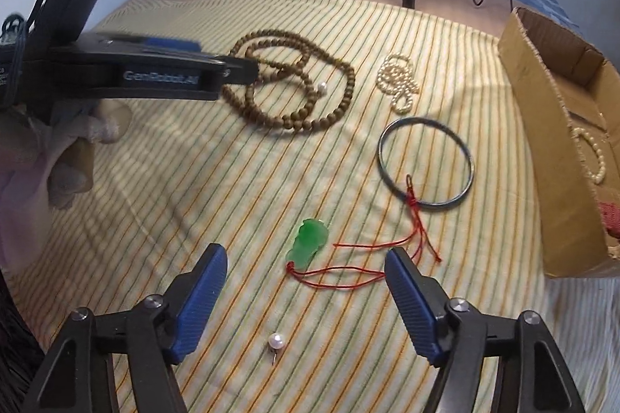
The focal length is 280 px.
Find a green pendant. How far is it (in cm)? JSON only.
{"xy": [308, 240], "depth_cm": 14.8}
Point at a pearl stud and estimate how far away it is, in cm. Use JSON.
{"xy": [276, 340], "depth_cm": 12.1}
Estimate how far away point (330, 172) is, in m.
0.170
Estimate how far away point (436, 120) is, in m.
0.183
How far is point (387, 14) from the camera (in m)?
0.268
